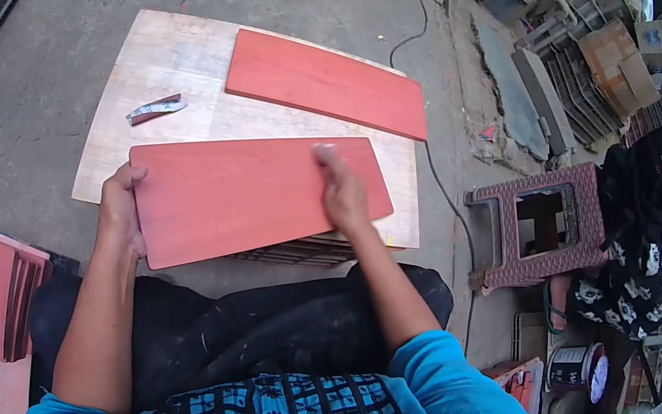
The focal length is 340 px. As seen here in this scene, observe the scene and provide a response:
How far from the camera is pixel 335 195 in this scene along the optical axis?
47.9 centimetres

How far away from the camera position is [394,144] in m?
0.662

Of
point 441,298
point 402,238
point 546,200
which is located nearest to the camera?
point 441,298

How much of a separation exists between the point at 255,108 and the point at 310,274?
0.474 metres

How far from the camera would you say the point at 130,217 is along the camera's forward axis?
0.279m

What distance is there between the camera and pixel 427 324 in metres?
0.405

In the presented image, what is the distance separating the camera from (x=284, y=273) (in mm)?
837

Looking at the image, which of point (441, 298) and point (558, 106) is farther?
point (558, 106)

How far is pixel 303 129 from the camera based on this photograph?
580 millimetres

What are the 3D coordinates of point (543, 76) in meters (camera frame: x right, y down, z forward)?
(1.158, -0.658, 1.433)

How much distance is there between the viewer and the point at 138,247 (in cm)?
29.0

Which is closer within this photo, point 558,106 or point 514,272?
point 514,272

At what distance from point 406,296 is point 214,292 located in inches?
20.37

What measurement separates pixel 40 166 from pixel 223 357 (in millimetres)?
719

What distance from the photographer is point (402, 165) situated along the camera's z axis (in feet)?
2.131

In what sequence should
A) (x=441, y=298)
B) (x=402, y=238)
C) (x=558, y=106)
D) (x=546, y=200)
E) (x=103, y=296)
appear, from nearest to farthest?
(x=103, y=296), (x=441, y=298), (x=402, y=238), (x=546, y=200), (x=558, y=106)

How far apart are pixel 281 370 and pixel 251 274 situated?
42.4 cm

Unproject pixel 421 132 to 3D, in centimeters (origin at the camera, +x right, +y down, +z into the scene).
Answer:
(19.5, -15.5, 68.5)

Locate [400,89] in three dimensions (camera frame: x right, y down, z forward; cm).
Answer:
(15.1, -24.5, 67.5)

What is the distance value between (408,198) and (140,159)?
1.557 feet

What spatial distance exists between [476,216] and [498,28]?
1.093 meters

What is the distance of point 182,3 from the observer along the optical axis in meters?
0.894

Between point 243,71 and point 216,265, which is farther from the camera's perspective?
point 216,265
